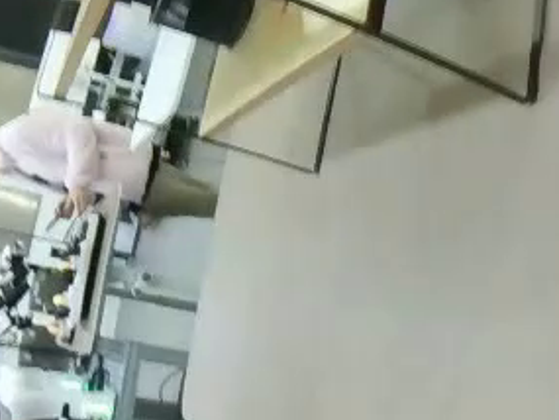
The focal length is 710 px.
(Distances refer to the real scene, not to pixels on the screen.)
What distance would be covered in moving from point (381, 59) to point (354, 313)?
30.4cm

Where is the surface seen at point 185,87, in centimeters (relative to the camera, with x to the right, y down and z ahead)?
(-25.8, -33.6, 190.2)

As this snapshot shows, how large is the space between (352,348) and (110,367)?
2015mm

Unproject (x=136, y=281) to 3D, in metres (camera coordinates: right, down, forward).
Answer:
(-0.585, 0.279, 2.829)

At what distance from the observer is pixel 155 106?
2.147 meters

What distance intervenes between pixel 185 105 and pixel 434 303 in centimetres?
142.5

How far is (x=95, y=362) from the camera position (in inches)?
109.08

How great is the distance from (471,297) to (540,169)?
0.391ft

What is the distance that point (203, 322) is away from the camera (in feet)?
3.911

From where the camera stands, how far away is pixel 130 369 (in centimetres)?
237.6

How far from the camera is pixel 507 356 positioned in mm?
498

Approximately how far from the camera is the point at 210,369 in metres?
1.108

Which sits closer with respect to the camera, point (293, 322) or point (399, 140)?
point (399, 140)

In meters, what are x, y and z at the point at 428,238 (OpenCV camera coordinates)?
(0.135, 0.025, 0.634)

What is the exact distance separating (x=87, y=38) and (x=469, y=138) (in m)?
0.346

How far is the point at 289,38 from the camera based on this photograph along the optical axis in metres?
0.618

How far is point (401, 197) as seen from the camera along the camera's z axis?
69.7 centimetres

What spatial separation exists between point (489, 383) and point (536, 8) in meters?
0.320

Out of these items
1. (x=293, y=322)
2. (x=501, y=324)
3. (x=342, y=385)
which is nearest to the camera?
(x=501, y=324)

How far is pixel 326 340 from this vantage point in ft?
2.517

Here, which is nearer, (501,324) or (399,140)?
(501,324)

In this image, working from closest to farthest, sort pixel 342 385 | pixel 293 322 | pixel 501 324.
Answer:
1. pixel 501 324
2. pixel 342 385
3. pixel 293 322

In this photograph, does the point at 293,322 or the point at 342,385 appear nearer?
the point at 342,385
